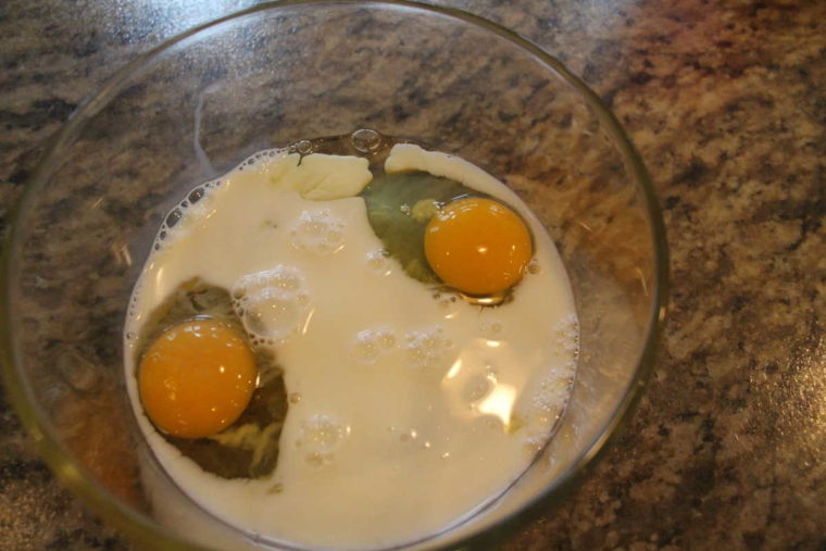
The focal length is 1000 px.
the raw egg located at (x=197, y=378) est. width:
0.04m
